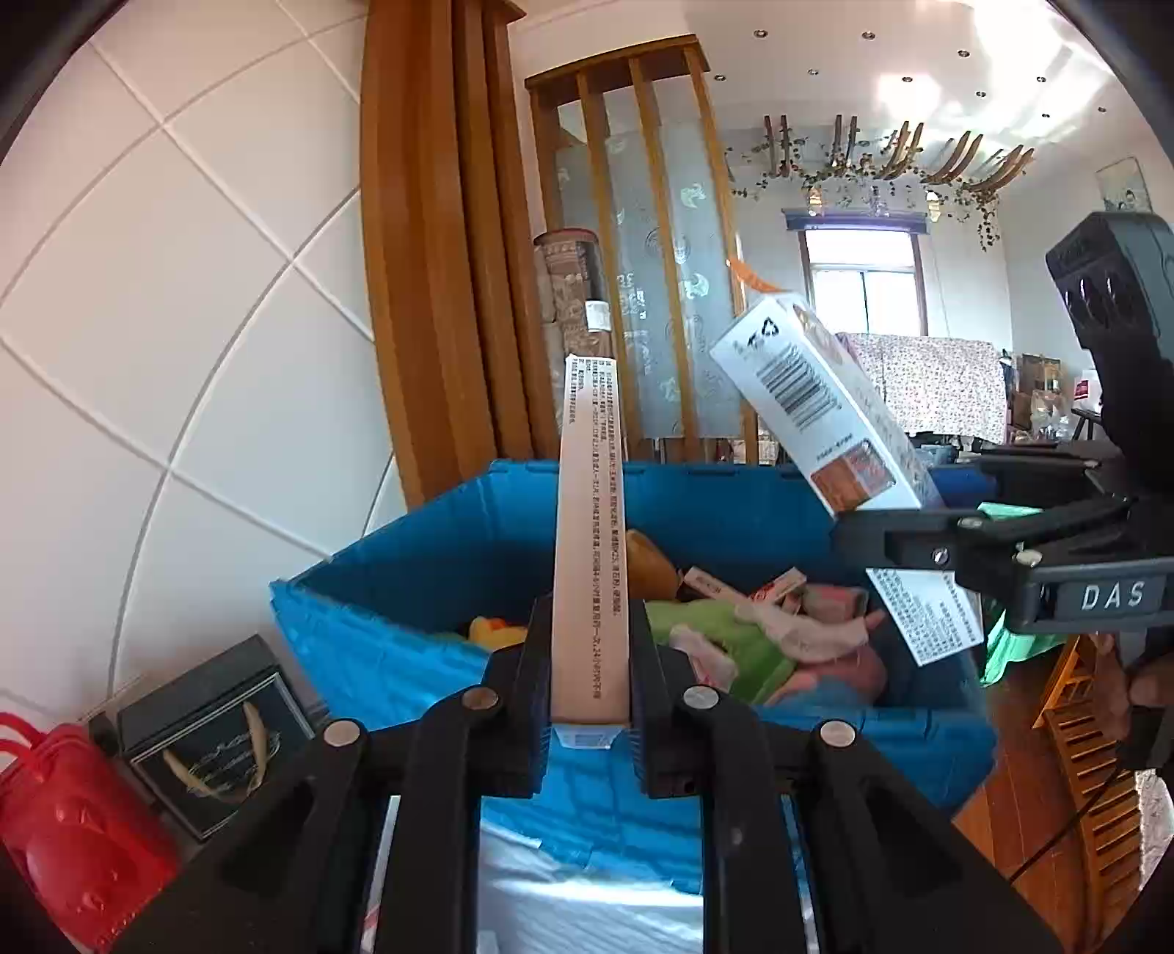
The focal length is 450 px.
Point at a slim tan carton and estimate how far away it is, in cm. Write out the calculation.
Pixel: (589, 536)
Endpoints: (555, 551), (627, 552)
Apparent span = √((627 - 555)² + (552 - 551)²) = 72 px
Real span ≈ 1.8 cm
Depth = focal length × real span / apparent span = 450 × 1.8 / 72 = 11.2 cm
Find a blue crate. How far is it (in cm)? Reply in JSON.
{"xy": [382, 646], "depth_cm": 27.4}
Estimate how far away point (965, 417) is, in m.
2.446
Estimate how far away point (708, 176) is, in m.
1.176
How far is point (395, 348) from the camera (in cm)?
72.5
